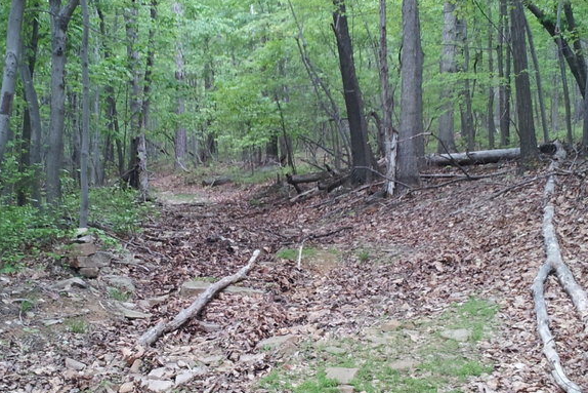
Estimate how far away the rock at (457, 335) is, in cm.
596.3
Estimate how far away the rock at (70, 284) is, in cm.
744.1
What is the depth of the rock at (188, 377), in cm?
544.1
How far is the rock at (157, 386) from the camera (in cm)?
527.7
